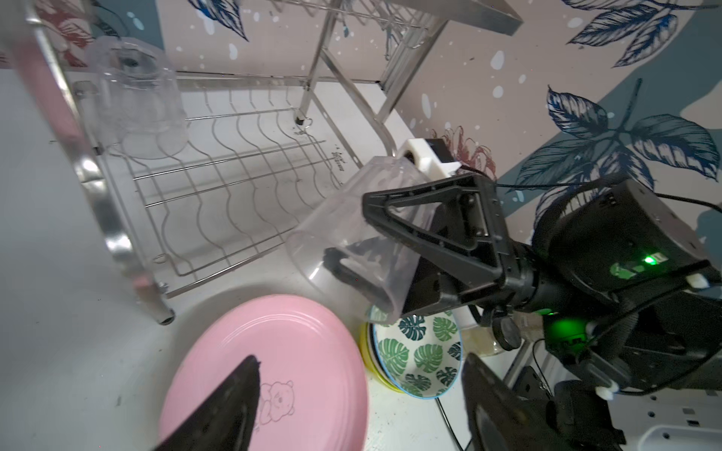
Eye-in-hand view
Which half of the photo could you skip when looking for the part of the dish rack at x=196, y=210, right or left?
right
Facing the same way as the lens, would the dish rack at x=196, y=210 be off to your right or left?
left
